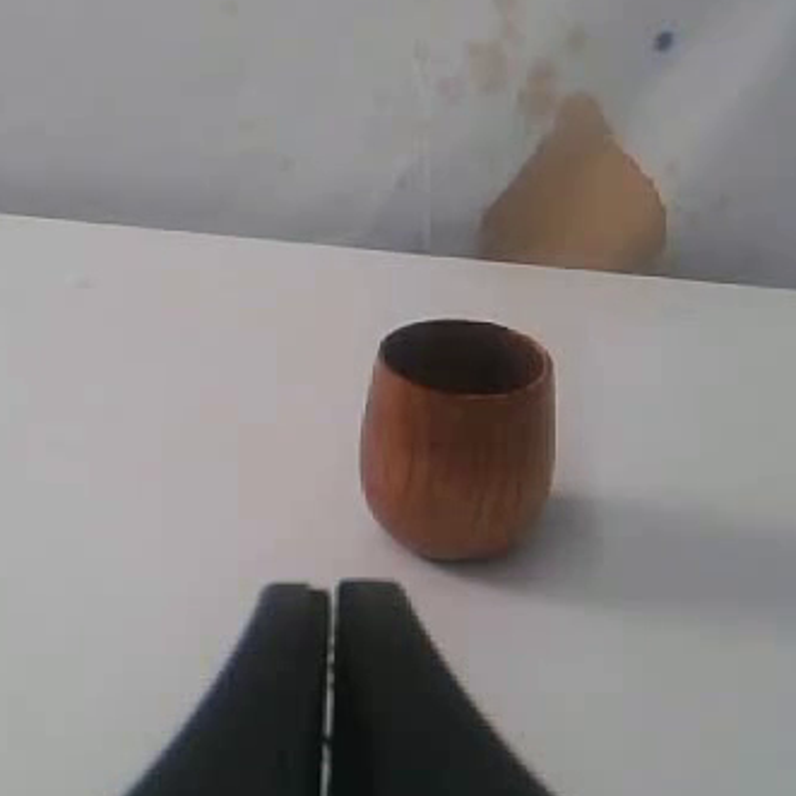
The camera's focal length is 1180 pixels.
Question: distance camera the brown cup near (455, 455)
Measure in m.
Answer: It's roughly 0.426 m from the lens.

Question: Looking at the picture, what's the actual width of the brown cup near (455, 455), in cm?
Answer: My estimate is 7.2 cm.

